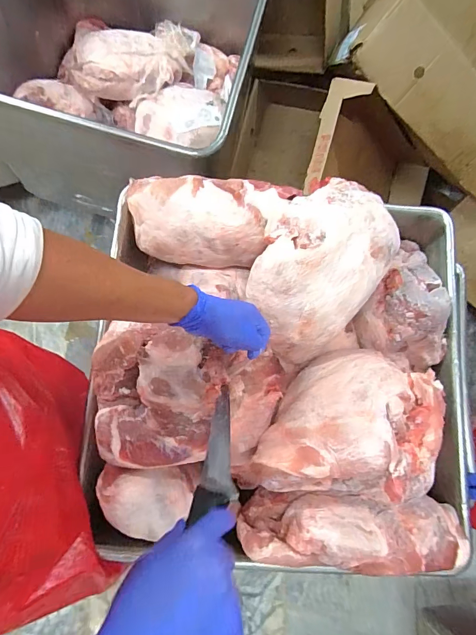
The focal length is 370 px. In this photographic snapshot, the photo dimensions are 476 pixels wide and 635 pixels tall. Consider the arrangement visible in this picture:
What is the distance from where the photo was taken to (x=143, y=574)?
0.922 feet

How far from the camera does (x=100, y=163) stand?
1.00 metres

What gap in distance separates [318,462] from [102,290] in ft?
1.16

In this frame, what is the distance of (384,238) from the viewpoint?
0.61 metres

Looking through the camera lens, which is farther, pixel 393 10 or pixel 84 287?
pixel 393 10

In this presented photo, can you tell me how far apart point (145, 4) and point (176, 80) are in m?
0.41

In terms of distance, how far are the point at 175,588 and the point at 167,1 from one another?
1613 mm

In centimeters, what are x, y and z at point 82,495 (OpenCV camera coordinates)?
(-24.3, 28.0, 58.3)

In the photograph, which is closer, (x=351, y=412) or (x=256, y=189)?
(x=351, y=412)

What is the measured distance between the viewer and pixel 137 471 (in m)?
0.55

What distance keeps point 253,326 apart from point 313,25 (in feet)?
3.71

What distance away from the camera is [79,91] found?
3.771 feet

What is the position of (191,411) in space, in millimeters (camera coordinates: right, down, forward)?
(-68, 136, 537)

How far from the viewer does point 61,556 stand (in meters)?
0.52

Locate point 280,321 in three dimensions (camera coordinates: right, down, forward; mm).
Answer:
(68, 6, 595)

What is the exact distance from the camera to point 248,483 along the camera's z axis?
0.67 metres

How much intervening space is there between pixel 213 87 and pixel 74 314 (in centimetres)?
116.4

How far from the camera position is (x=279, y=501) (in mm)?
599

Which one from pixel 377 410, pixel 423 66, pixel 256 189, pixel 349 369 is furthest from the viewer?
pixel 423 66

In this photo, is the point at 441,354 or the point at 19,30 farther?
the point at 19,30

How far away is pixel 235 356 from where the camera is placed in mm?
593

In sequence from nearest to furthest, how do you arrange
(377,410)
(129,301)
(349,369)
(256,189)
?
(129,301) < (377,410) < (349,369) < (256,189)

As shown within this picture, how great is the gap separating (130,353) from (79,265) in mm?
209
